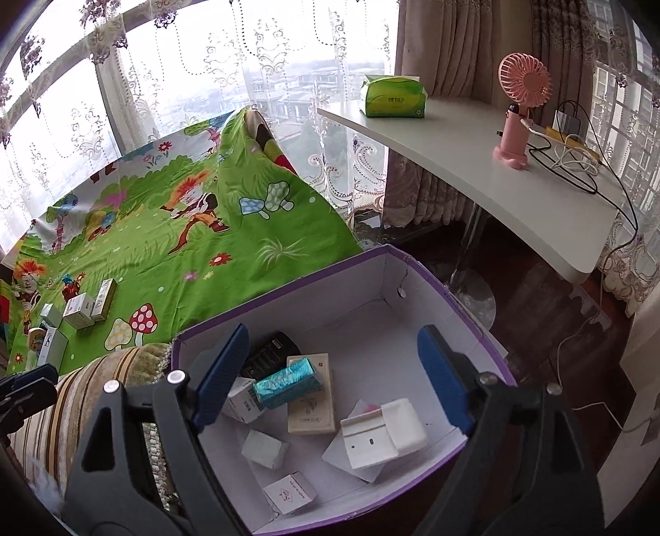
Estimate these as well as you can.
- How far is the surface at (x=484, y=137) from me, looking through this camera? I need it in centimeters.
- 39.2 cm
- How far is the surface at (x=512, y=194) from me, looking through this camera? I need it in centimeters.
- 24.6 cm
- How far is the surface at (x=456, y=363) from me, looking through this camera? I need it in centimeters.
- 7.8 cm
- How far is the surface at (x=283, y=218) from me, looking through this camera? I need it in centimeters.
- 37.6 cm
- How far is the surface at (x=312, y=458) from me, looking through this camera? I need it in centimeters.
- 22.5 cm
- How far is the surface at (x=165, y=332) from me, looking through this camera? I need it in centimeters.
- 25.7 cm
